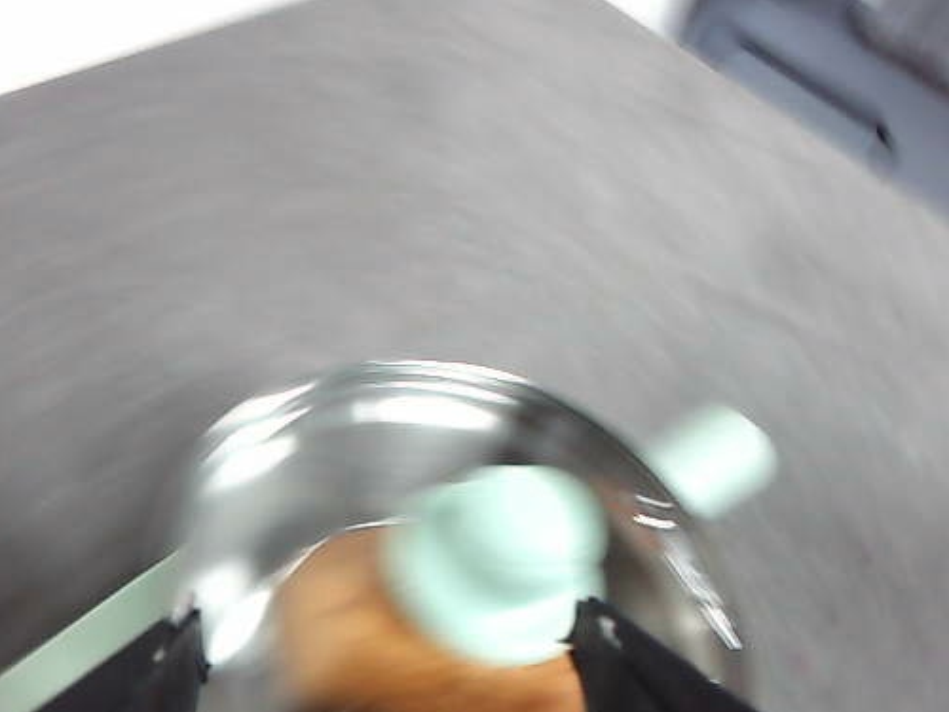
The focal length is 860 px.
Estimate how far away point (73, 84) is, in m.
0.521
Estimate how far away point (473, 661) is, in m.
0.217
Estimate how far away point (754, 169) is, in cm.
66.6
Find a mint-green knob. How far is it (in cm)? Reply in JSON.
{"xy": [496, 553], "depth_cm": 18.9}
